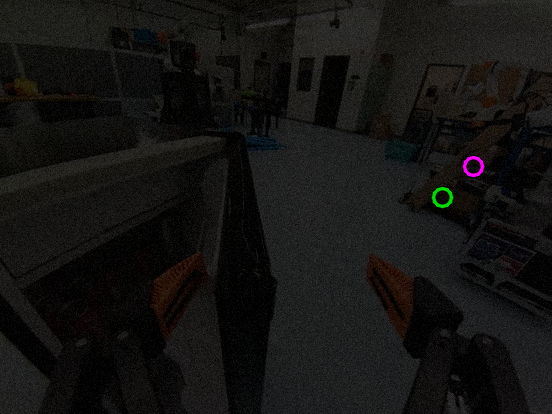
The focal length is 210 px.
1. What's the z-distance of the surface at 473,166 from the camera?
2.19 meters
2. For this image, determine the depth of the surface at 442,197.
2.08 meters
